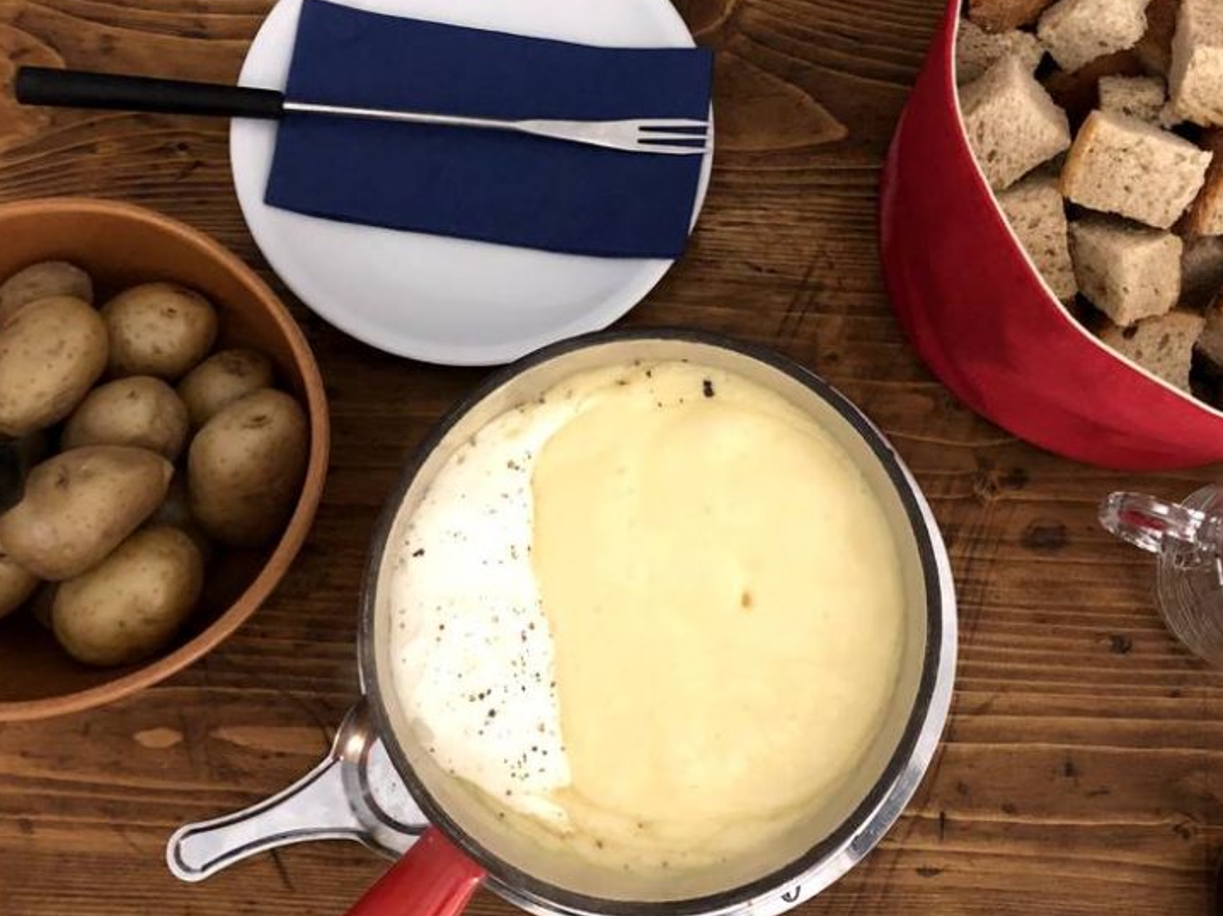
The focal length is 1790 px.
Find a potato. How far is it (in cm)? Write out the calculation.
Position in the image: (82, 508)
Opposite edges: (9, 554), (160, 457)
Apparent span = √((160 - 9)² + (554 - 457)²) = 179 px
True span ≈ 6.2 cm
Distance from the camera = focal length · true span / apparent span = 1790 · 6.2 / 179 = 62.0 cm
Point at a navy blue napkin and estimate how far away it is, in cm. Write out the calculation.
Position in the image: (486, 159)
Opposite edges: (287, 118), (699, 162)
Apparent span = √((699 - 287)² + (162 - 118)²) = 414 px
True span ≈ 16.9 cm
Distance from the camera = focal length · true span / apparent span = 1790 · 16.9 / 414 = 73.1 cm
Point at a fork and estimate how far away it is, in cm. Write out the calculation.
Position in the image: (273, 109)
Opposite edges: (16, 82), (707, 140)
Apparent span = √((707 - 16)² + (140 - 82)²) = 693 px
True span ≈ 27.5 cm
Distance from the camera = focal length · true span / apparent span = 1790 · 27.5 / 693 = 71.0 cm
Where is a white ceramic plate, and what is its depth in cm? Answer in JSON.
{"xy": [452, 269], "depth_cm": 72.8}
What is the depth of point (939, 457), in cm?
73.9
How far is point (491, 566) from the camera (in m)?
0.602
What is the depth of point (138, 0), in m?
0.761
